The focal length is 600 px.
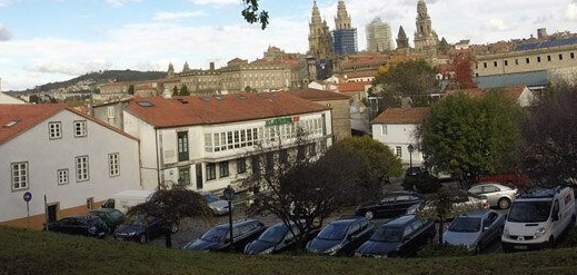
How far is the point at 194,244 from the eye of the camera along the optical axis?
2313 centimetres

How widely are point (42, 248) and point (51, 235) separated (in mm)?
3015

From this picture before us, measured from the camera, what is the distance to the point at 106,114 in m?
44.8

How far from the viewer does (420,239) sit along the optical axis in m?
21.2

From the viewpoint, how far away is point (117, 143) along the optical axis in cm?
3919

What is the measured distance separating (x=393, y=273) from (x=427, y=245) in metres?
7.80

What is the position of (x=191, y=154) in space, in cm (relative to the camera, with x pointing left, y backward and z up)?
(714, -4371, -123)

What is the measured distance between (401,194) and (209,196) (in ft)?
42.0

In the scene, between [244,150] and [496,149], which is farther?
[244,150]

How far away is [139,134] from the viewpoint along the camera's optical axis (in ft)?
136

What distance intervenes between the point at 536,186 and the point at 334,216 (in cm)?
1481

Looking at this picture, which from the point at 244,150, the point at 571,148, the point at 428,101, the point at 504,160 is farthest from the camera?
the point at 428,101

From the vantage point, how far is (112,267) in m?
11.9

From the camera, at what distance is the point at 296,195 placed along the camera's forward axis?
21.9 m

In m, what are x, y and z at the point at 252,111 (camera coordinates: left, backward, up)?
(2.97, -49.44, 2.12)

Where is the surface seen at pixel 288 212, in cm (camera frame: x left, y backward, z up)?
(3, -2243, -276)

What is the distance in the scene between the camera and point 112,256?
516 inches

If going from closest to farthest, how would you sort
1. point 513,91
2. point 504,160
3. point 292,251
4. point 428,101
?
point 292,251 < point 504,160 < point 513,91 < point 428,101

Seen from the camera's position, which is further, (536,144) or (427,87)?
(427,87)

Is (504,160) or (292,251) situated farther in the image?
(504,160)

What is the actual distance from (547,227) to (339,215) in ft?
51.2

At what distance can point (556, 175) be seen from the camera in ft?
61.9

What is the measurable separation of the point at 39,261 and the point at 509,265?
31.5 ft
